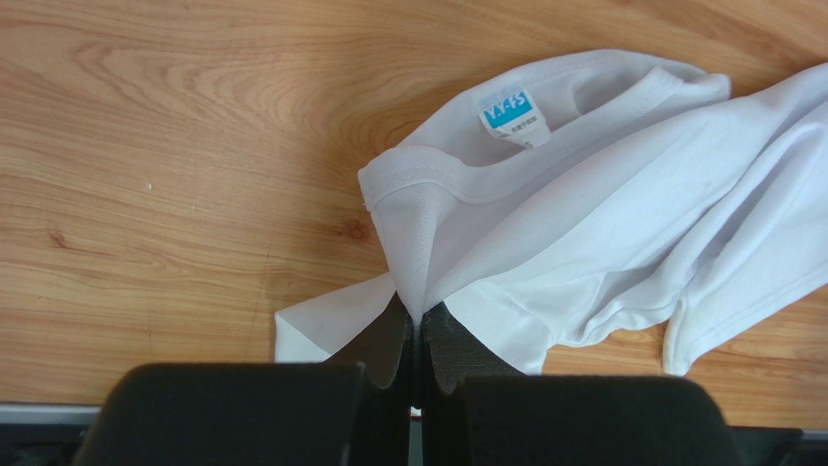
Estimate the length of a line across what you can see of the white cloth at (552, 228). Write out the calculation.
True size ≈ 16.5 cm
Endpoints: (551, 345), (554, 58)
Apparent size = √((554 - 551)² + (345 - 58)²) = 287 px
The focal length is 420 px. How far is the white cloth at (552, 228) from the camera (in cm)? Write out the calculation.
Distance = focal length · true size / apparent size = 420 · 16.5 / 287 = 24.1 cm
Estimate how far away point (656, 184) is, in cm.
22.0
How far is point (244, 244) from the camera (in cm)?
20.5
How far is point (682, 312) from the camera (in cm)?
28.0
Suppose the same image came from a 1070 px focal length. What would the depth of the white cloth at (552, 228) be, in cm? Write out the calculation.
Distance = focal length · true size / apparent size = 1070 · 16.5 / 287 = 61.5 cm
